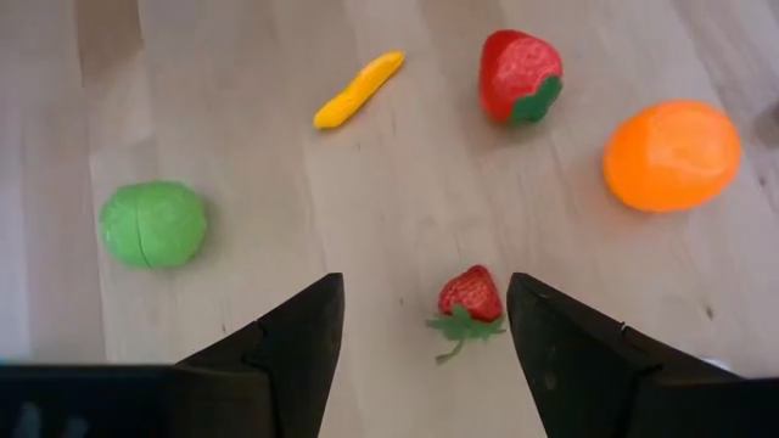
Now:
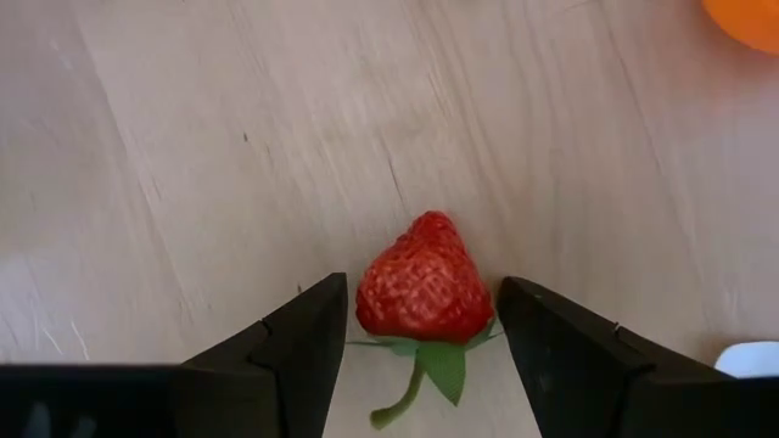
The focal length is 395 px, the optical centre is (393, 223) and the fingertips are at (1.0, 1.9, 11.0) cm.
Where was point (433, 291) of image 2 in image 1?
[479, 294]
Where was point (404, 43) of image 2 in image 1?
[469, 184]
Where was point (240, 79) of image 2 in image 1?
[384, 189]
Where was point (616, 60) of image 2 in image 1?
[570, 201]
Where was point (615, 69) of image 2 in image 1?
[569, 205]
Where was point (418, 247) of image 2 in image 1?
[473, 276]
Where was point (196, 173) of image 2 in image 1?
[353, 232]
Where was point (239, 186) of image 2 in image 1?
[376, 242]
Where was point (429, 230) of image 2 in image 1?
[478, 271]
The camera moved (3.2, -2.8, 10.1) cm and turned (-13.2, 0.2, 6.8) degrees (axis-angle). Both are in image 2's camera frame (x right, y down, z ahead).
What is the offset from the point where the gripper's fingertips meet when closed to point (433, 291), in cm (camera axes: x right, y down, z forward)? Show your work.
Same point in image 1: (479, 294)
Lens distortion: small
Without the rotation = (479, 294) rotated by (13.2, -0.2, -6.8) degrees = (479, 192)
Shift in y = 192 - 291 = -99 px
Pixels from centre = 192 - 223 = -31 px
Depth = (focal length · move down - pixels from centre · move ahead) / shift = (395 · (-2.8) - (-31) · 10.1) / (-99) = (-1106 - (-313.1)) / (-99) = -792.9 / (-99) = 8.0 cm
Right of the camera = (x - centre x) · depth / focal length = (433 - 393) · 8.0 / 395 = 0.8 cm
Down from the camera = (y - centre y) · depth / focal length = (291 - 223) · 8.0 / 395 = 1.4 cm
From the fingertips = (right, down, depth) - fingertips = (0.8, 1.4, 8.0) - (1.0, 1.9, 11.0) = (-0.2, -0.5, -3.0) cm
Is that point where the fingertips would close? maybe
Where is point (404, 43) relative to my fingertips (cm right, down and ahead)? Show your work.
Same point in image 1: (469, 184)
Lens distortion: small
Without the rotation = (469, 184) rotated by (13.2, -0.2, -6.8) degrees = (461, 79)
Shift in x = 461 - 404 = 57 px
Pixels from centre = 461 - 393 = 68 px
Depth = (focal length · move right - pixels from centre · move ahead) / shift = (395 · 3.2 - 68 · 10.1) / 57 = (1264 - 686.8) / 57 = 577.2 / 57 = 10.1 cm
Right of the camera = (x - centre x) · depth / focal length = (404 - 393) · 10.1 / 395 = 0.3 cm
Down from the camera = (y - centre y) · depth / focal length = (43 - 223) · 10.1 / 395 = -4.6 cm
From the fingertips = (right, down, depth) - fingertips = (0.3, -4.6, 10.1) - (1.0, 1.9, 11.0) = (-0.7, -6.5, -0.9) cm
Is that point where the fingertips would close? no
